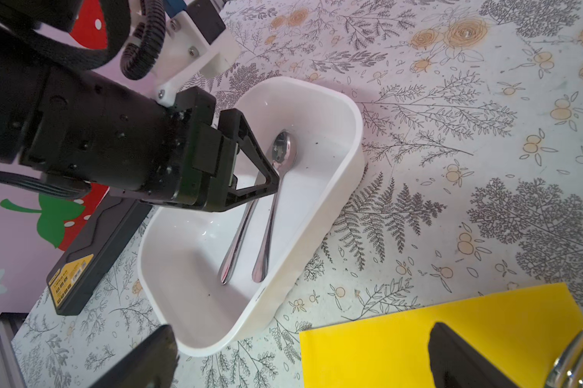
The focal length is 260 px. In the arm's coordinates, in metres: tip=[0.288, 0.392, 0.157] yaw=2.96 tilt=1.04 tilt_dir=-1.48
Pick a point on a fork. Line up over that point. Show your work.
Fork: pixel (581, 366)
Spot straight below the gripper: (372, 343)
Offset right in the picture ≈ 0.123 m
Offset up in the picture ≈ -0.012 m
Picture right, in the arm's axes = (cos(yaw), sin(yaw)) = (cos(2.96), sin(2.96)) = (-0.984, 0.181)
Picture up, in the arm's axes = (-sin(yaw), cos(yaw)) = (-0.181, -0.984)
Move = offset right × picture right + offset up × picture up = 0.123 × (-0.984, 0.181) + (-0.012) × (-0.181, -0.984) = (-0.119, 0.034) m
Target = tip + move = (0.288, 0.392) + (-0.119, 0.034) = (0.169, 0.426) m
Length of the move = √((-0.119)² + 0.034²) = 0.124 m
Lined up before moving (within 0.02 m)? 0.124 ≥ 0.02, so no
